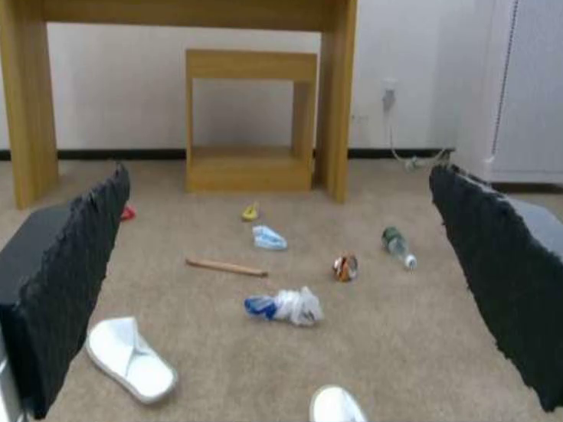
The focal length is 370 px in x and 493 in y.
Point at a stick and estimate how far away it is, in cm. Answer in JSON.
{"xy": [201, 263], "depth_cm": 114.2}
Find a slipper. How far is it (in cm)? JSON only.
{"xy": [117, 348], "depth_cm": 79.3}
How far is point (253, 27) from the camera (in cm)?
180.5
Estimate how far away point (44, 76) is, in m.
1.663
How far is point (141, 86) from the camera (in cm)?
204.1
